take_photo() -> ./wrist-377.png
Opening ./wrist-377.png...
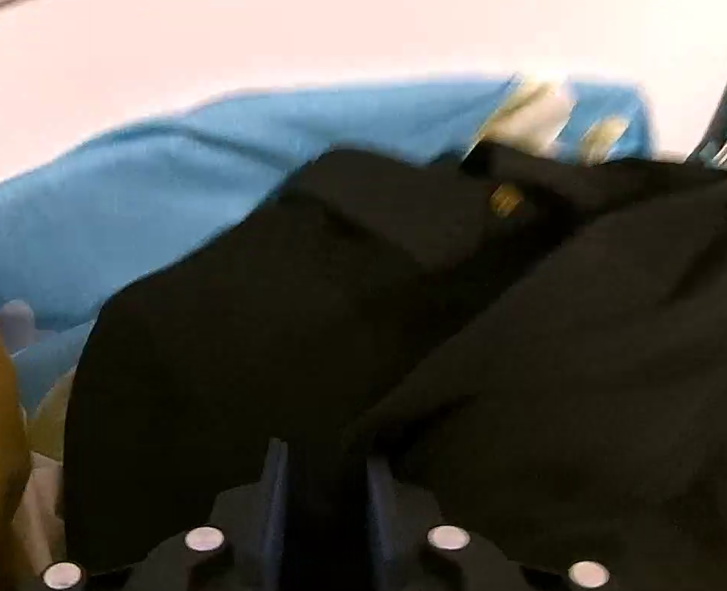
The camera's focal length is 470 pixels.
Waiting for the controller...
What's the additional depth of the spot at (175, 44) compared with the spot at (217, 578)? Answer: Roughly 137 millimeters
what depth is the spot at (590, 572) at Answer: Roughly 63 millimeters
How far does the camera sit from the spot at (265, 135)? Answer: Roughly 246 millimeters
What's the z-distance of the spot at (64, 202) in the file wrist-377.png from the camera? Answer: Roughly 206 millimeters
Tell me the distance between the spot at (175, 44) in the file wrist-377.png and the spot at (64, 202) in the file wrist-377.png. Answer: Roughly 102 millimeters
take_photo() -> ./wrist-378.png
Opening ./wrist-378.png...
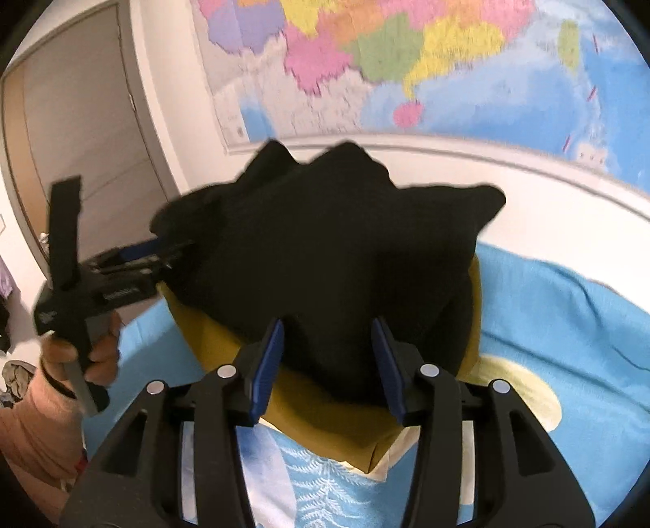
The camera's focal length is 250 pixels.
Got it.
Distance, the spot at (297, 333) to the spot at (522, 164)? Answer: Roughly 227 millimeters
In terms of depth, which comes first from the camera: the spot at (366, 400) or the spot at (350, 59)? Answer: The spot at (366, 400)
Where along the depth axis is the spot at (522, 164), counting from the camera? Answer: Roughly 159 millimeters
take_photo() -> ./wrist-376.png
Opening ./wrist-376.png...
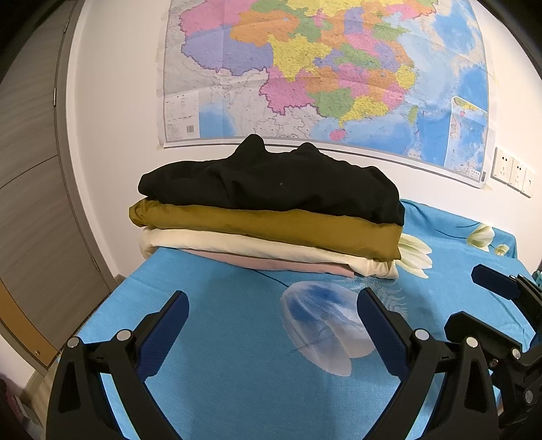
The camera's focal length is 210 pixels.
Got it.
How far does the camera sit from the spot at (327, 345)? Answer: Roughly 198 millimeters
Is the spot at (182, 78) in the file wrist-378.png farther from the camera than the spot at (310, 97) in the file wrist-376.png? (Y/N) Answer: Y
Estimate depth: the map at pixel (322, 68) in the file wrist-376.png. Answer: Roughly 331 millimeters
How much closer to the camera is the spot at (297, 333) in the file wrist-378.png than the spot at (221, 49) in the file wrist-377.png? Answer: 94 millimeters
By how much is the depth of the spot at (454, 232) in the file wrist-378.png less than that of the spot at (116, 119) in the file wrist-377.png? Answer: 77 millimeters
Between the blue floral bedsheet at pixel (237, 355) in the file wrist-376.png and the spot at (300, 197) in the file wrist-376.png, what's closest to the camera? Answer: The blue floral bedsheet at pixel (237, 355) in the file wrist-376.png
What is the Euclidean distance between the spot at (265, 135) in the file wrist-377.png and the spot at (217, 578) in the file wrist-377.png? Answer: Roughly 230 millimeters
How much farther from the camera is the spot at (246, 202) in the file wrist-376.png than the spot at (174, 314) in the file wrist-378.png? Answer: 56 millimeters
